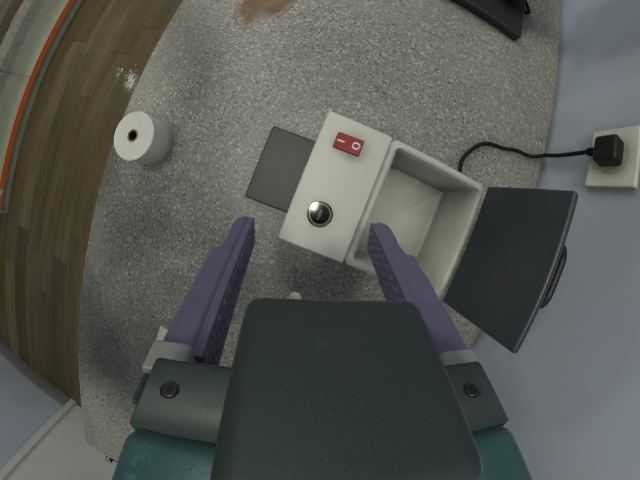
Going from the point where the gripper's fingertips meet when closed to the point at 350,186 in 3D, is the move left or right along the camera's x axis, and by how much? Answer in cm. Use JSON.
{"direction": "right", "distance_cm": 3.3}

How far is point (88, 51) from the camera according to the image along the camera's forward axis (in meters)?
1.069

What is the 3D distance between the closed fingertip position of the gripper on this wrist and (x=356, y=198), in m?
0.114

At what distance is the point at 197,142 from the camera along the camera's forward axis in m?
0.344

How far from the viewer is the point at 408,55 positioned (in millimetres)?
340

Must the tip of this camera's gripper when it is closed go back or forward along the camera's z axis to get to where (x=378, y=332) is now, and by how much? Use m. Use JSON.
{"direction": "back", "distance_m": 0.125}

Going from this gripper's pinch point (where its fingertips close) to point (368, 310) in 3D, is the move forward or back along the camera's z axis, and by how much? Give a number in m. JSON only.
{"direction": "back", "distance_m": 0.120}

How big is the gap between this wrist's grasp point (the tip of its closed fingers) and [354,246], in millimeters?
114

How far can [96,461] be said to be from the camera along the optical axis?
1.064m

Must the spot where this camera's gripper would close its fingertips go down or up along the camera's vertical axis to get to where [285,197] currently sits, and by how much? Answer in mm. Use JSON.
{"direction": "up", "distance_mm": 45}

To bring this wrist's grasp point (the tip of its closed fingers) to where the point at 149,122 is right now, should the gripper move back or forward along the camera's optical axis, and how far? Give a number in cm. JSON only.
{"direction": "forward", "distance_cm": 11.2}

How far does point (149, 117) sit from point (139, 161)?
5.5 cm

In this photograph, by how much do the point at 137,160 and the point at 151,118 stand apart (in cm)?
5.2

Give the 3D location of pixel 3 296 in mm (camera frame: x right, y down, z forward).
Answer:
(-2329, 416, 1231)

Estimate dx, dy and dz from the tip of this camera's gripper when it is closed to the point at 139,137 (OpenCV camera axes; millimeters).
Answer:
(-204, -114, 113)

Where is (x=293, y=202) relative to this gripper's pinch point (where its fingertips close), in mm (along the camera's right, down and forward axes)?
(-20, -30, 99)

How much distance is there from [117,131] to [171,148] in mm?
78

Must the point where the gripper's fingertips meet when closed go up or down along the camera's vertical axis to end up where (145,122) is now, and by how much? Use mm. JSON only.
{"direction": "up", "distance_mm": 131}

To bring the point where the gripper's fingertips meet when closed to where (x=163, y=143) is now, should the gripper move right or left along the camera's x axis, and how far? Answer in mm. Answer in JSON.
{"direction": "left", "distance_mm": 187}

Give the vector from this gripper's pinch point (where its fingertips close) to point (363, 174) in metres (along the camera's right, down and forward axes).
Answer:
(0.045, -0.057, 0.099)
